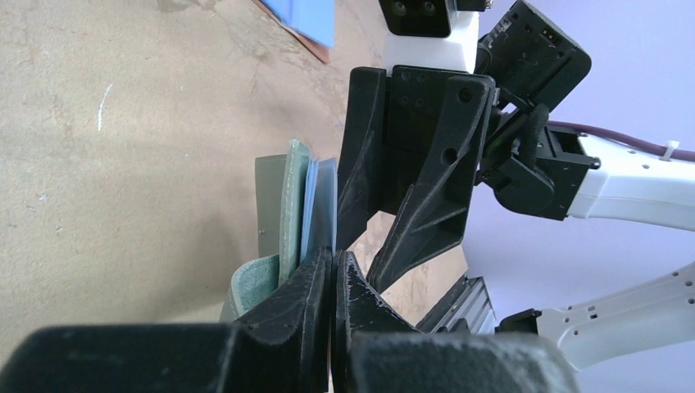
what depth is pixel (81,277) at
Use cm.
18.7 cm
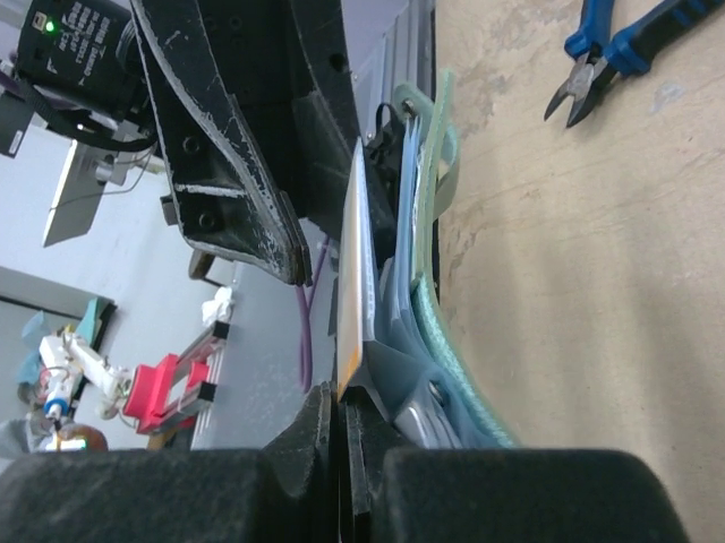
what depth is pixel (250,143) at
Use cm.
15.6 cm
